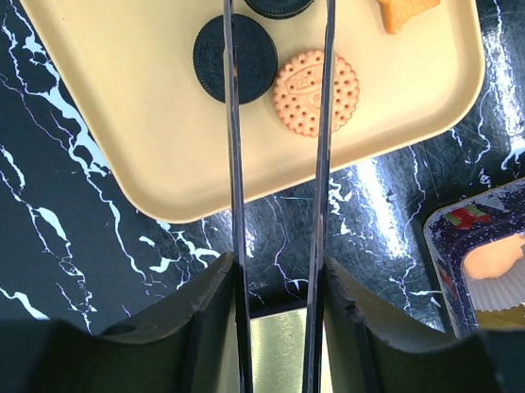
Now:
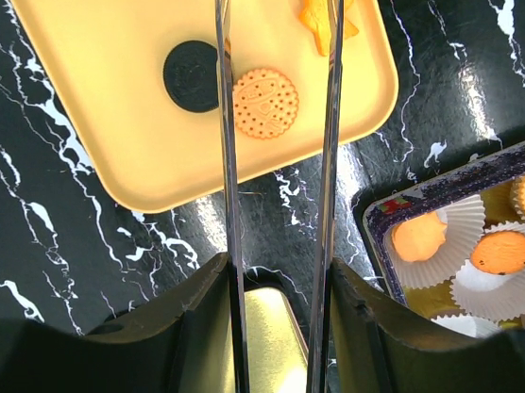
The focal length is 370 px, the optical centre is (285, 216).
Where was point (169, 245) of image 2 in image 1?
[199, 256]
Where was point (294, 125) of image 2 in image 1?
[351, 121]
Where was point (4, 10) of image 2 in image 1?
out of view
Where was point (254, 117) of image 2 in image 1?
[304, 110]
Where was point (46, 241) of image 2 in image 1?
[59, 251]
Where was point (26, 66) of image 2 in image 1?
[24, 46]
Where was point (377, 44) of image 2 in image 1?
[460, 19]
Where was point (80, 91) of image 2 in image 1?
[91, 78]
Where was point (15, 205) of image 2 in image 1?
[21, 211]
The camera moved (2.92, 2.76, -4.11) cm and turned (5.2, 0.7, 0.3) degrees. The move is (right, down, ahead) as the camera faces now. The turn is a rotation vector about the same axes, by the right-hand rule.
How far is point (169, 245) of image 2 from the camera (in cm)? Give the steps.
In image 1: (199, 256)
Lens distortion: small
Without the rotation = (199, 256) rotated by (-5.2, -0.7, -0.3) degrees = (193, 291)
Shift in y = 291 - 245 = 46 px
Pixels from centre = 291 - 216 = 75 px
Depth = (focal length * move down - pixels from centre * move ahead) / shift = (370 * 2.76 - 75 * (-4.11)) / 46 = (1021.2 - (-308.25)) / 46 = 1329.45 / 46 = 28.9 cm
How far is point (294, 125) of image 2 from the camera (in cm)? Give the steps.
In image 1: (351, 121)
Lens distortion: small
Without the rotation = (351, 121) rotated by (-5.2, -0.7, -0.3) degrees = (345, 156)
Shift in x = 345 - 294 = 51 px
Pixels from centre = 345 - 285 = 60 px
Depth = (focal length * move right - pixels from centre * move ahead) / shift = (370 * 2.92 - 60 * (-4.11)) / 51 = (1080.4 - (-246.6)) / 51 = 1327 / 51 = 26.0 cm
